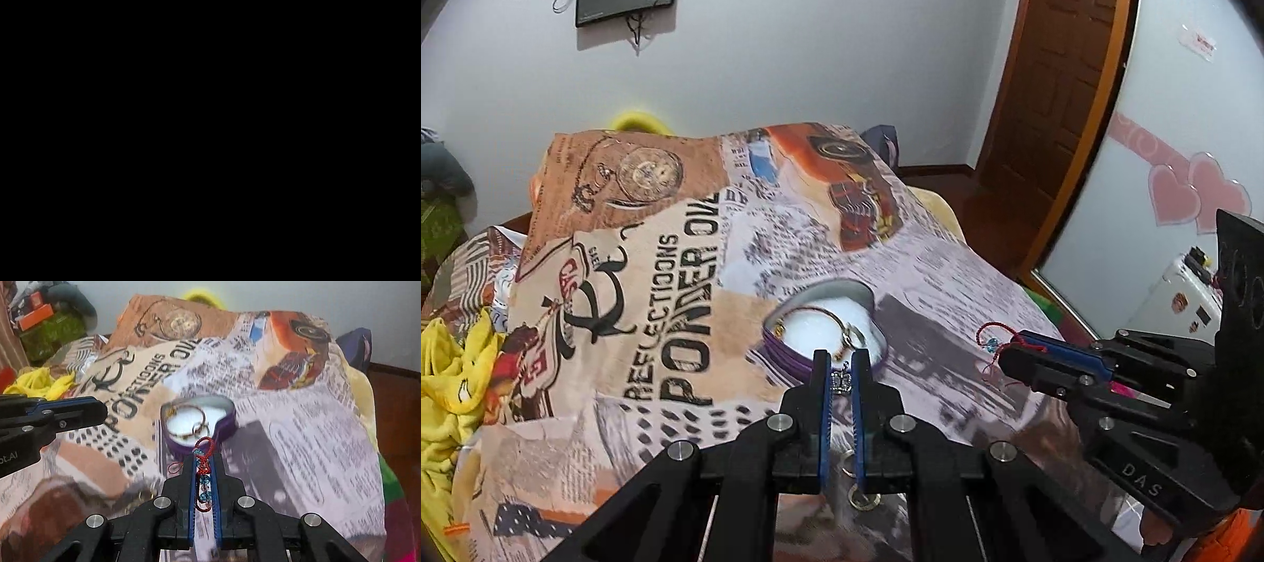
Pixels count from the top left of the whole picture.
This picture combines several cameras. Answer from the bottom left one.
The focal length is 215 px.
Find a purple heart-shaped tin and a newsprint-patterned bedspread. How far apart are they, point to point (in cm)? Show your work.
Purple heart-shaped tin: pixel (226, 424), depth ≈ 26.0 cm
Newsprint-patterned bedspread: pixel (310, 441), depth ≈ 24.4 cm
Offset in the image plane ≈ 10.9 cm
Depth offset = 26.0 − 24.4 = 1.6 cm
Straight-line distance = √(offset in the image plane² + depth offset²) = √(10.9² + 1.6²) = 11.0 cm
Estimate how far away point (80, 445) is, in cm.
24.9
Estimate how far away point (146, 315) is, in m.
0.658
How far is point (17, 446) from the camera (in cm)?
6.7
